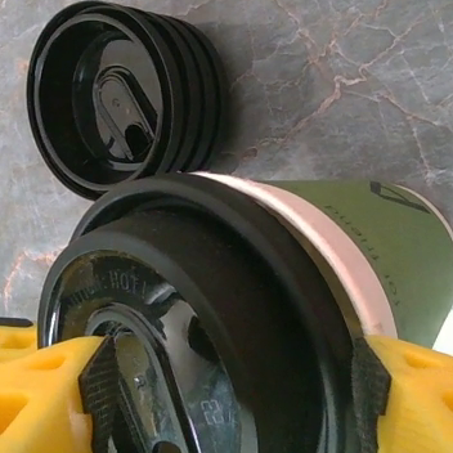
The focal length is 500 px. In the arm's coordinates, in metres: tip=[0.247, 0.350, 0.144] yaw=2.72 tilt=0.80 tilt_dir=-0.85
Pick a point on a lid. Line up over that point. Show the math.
Lid: pixel (201, 303)
Going straight down, the gripper lands at: (240, 354)
Offset right in the picture ≈ -0.007 m
Offset up in the picture ≈ 0.009 m
Picture right, in the arm's axes = (cos(yaw), sin(yaw)) = (cos(2.72), sin(2.72)) = (-0.912, 0.409)
Picture up, in the arm's axes = (-sin(yaw), cos(yaw)) = (-0.409, -0.912)
Move = offset right × picture right + offset up × picture up = -0.007 × (-0.912, 0.409) + 0.009 × (-0.409, -0.912) = (0.003, -0.011) m
Target = tip + move = (0.247, 0.350) + (0.003, -0.011) = (0.250, 0.339) m
Distance to move = √(0.003² + (-0.011)²) = 0.011 m
Lined up already (within 0.02 m)? 0.011 < 0.02, so yes
